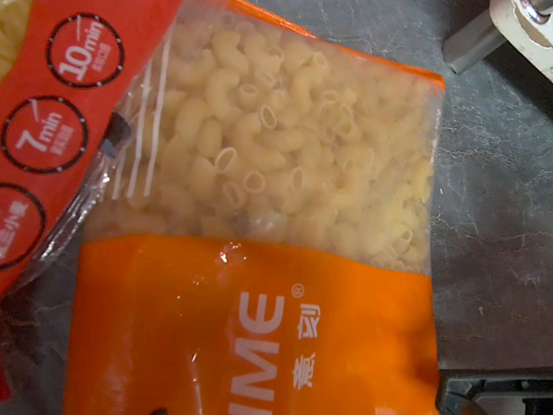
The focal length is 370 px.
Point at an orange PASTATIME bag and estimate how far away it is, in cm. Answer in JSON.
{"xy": [254, 318], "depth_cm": 12.9}
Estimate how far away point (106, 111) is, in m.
0.117
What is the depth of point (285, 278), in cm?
13.6
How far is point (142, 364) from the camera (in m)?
0.115
